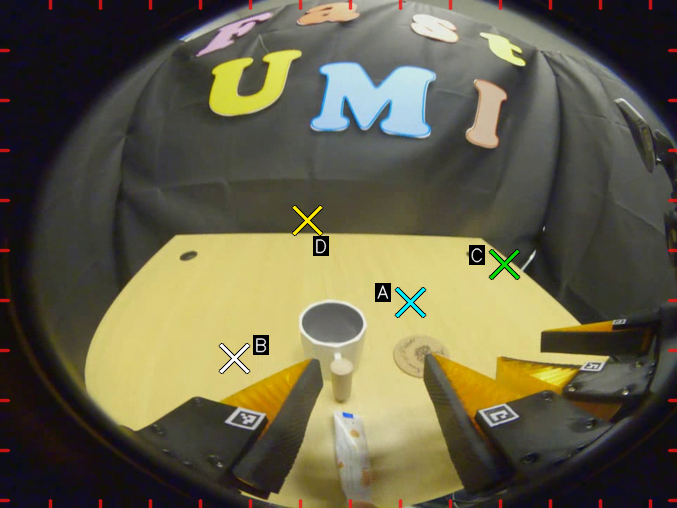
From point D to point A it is 0.46 metres.
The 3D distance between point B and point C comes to 0.85 metres.
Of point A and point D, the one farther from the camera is point D.
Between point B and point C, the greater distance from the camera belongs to point C.
